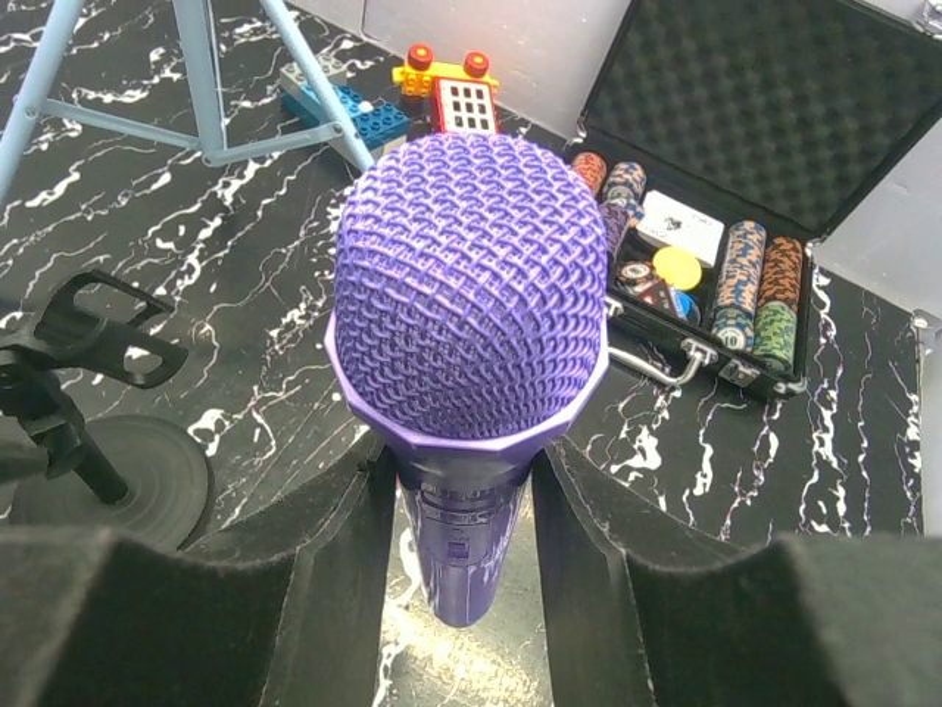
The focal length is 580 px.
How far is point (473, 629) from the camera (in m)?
0.380
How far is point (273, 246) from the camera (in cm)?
51.3
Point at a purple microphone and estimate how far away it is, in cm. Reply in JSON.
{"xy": [468, 342], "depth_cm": 7.7}
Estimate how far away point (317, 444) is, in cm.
42.6
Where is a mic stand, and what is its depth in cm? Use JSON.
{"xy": [139, 482], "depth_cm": 38.2}
